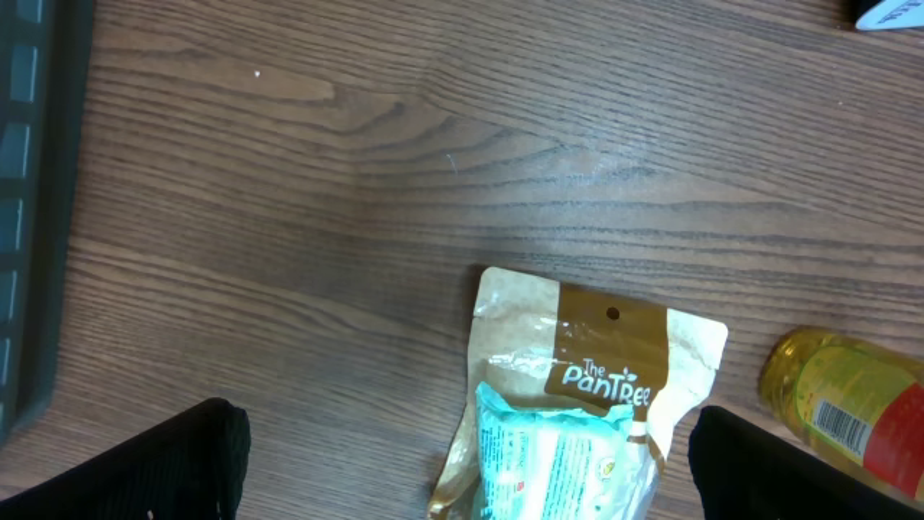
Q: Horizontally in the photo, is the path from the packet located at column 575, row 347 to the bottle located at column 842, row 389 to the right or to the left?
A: Right
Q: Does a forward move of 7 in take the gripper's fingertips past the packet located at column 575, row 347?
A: Yes
